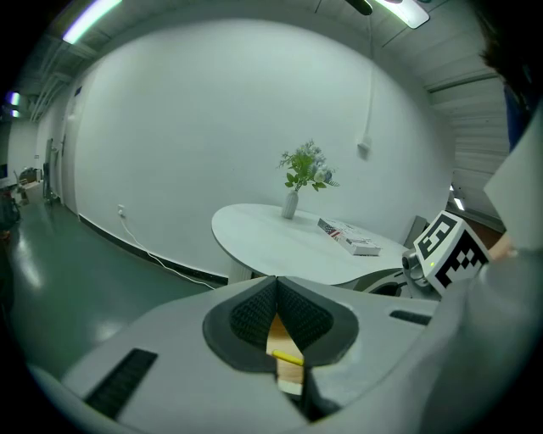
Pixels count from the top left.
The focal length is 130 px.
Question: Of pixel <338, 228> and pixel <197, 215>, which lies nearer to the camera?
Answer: pixel <338, 228>

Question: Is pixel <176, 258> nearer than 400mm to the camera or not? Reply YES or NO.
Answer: NO

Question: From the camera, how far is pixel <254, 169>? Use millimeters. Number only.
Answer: 717

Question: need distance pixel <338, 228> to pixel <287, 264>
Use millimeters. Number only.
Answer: 340

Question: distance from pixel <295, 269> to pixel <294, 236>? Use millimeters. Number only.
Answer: 165

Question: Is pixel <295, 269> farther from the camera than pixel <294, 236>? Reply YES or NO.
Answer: NO

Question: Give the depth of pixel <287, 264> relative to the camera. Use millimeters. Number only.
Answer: 253

